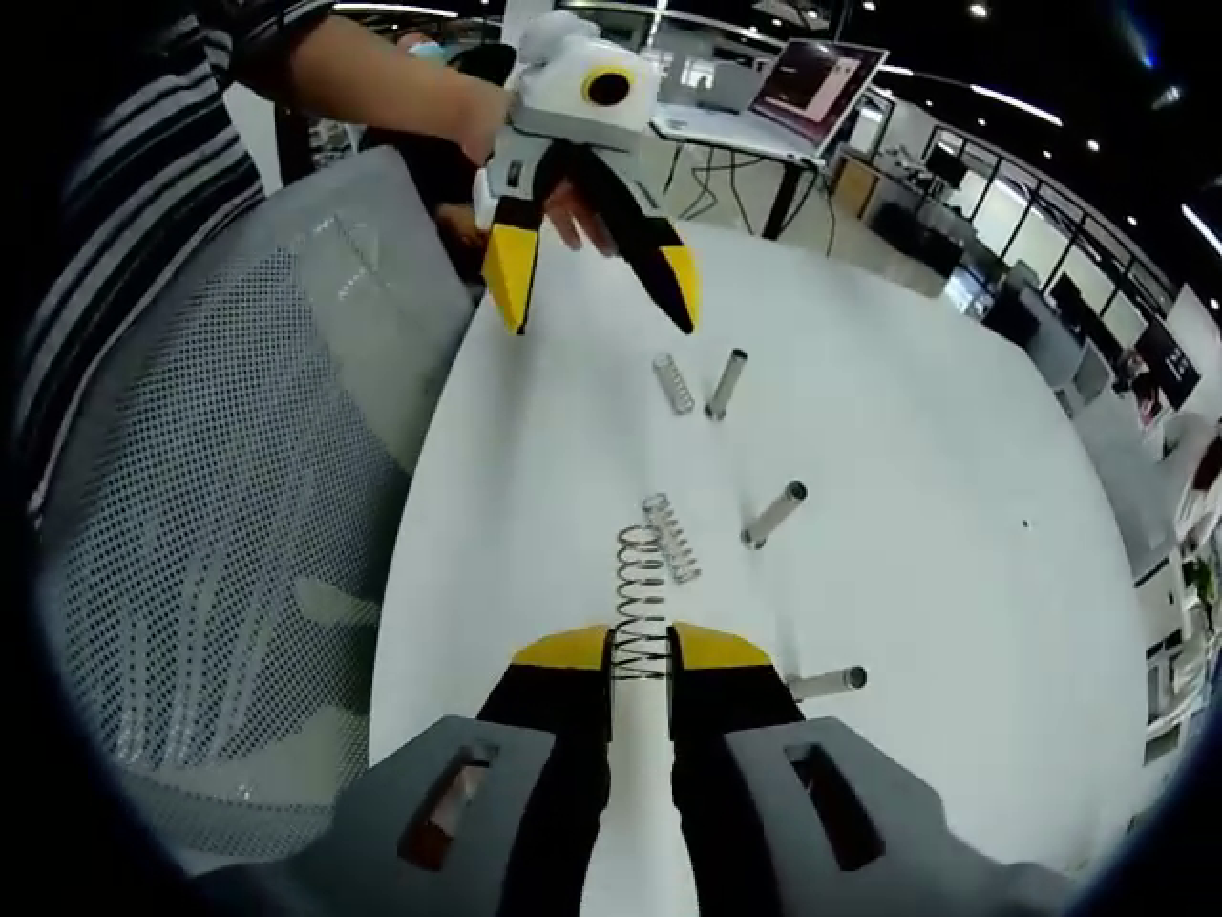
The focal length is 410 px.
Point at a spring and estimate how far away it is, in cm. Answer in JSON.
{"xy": [659, 514], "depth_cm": 23.4}
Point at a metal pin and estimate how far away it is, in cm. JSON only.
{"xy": [791, 497], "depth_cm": 18.9}
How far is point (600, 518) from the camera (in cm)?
22.8
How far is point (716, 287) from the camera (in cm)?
41.2
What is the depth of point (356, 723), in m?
0.150
